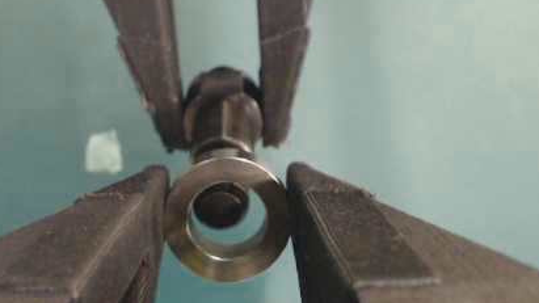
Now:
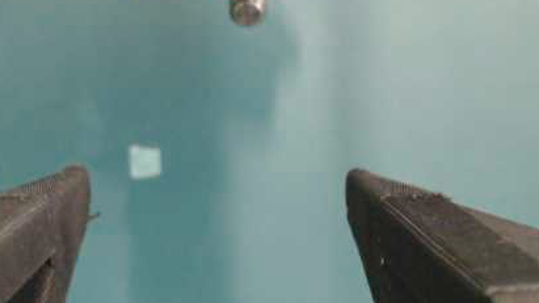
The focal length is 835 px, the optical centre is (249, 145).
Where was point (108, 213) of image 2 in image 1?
out of view
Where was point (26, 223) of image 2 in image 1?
on the gripper
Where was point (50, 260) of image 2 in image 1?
on the gripper
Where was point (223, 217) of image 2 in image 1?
out of view
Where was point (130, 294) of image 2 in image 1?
out of view
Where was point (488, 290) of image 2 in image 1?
on the gripper
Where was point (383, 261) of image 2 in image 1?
on the gripper
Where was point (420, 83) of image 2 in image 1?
out of view
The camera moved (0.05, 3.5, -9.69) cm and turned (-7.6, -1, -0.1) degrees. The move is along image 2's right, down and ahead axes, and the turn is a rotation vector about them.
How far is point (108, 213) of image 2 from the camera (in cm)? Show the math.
Same point in image 1: out of view, so can't triangulate
Depth by eye ≈ 28.1 cm
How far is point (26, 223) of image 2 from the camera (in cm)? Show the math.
Same point in image 1: it moves with the camera, so can't triangulate
Depth by eye ≈ 11.7 cm
